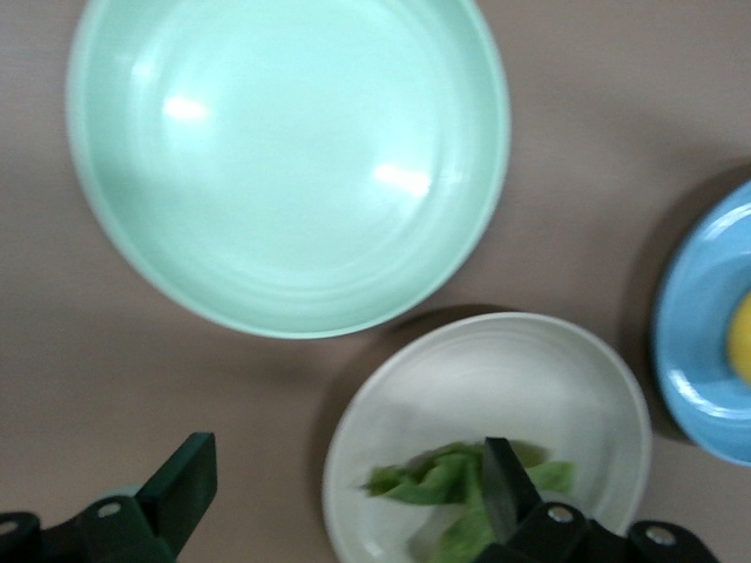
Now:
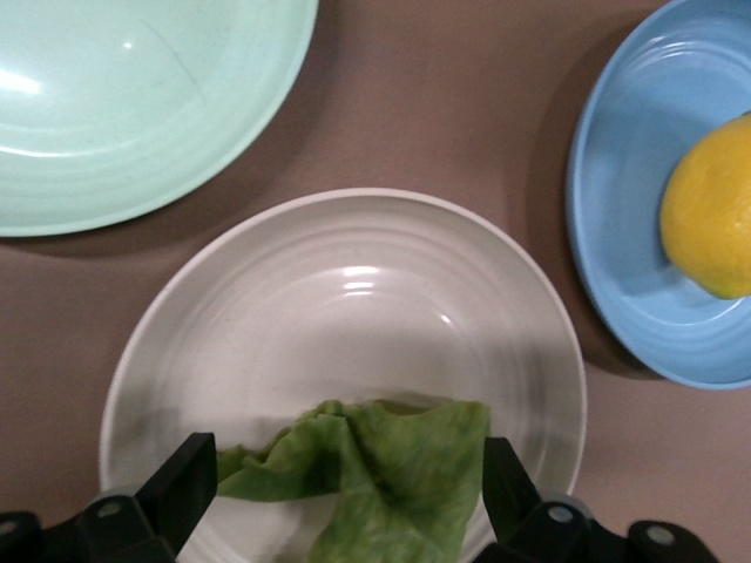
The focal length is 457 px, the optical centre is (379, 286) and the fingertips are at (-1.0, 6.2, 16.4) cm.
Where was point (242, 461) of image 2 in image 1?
[400, 478]
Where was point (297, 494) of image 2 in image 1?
[433, 502]
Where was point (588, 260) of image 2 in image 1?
[664, 352]
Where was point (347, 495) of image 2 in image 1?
[470, 512]
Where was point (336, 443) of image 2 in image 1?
[465, 476]
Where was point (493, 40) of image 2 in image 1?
[617, 184]
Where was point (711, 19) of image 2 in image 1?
out of view
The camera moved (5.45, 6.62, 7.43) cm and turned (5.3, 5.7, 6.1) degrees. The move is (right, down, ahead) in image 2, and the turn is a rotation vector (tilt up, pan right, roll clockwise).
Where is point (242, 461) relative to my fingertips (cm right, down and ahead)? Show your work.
Same point in image 1: (400, 478)
Lens distortion: small
Corrected for the turn = (400, 478) rotated by (-5.3, -5.7, -6.1) degrees = (378, 528)
Parallax in x = 378 - 242 = 136 px
Pixels from centre = 378 - 379 = -1 px
Depth = (focal length × move right - pixels from centre × move ahead) / parallax = (457 × 5.45 - (-1) × 7.43) / 136 = (2490.65 - (-7.43)) / 136 = 2498.08 / 136 = 18.4 cm
Right of the camera = (x - centre x) × depth / focal length = (242 - 379) × 18.4 / 457 = -5.5 cm
Down from the camera = (y - centre y) × depth / focal length = (461 - 286) × 18.4 / 457 = 7.0 cm
Offset = (right, down, depth) - fingertips = (-5.5, 7.0, 18.4) - (-1.0, 6.2, 16.4) = (-4.5, 0.8, 2.0) cm
Between the fingers? no
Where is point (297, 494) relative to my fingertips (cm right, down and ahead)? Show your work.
Same point in image 1: (433, 502)
Lens distortion: small
Corrected for the turn = (433, 502) rotated by (-5.3, -5.7, -6.1) degrees = (415, 549)
Parallax in x = 415 - 297 = 118 px
Pixels from centre = 415 - 379 = 36 px
Depth = (focal length × move right - pixels from centre × move ahead) / parallax = (457 × 5.45 - 36 × 7.43) / 118 = (2490.65 - 267.48) / 118 = 2223.17 / 118 = 18.8 cm
Right of the camera = (x - centre x) × depth / focal length = (297 - 379) × 18.8 / 457 = -3.4 cm
Down from the camera = (y - centre y) × depth / focal length = (494 - 286) × 18.8 / 457 = 8.6 cm
Offset = (right, down, depth) - fingertips = (-3.4, 8.6, 18.8) - (-1.0, 6.2, 16.4) = (-2.4, 2.4, 2.4) cm
Between the fingers? no
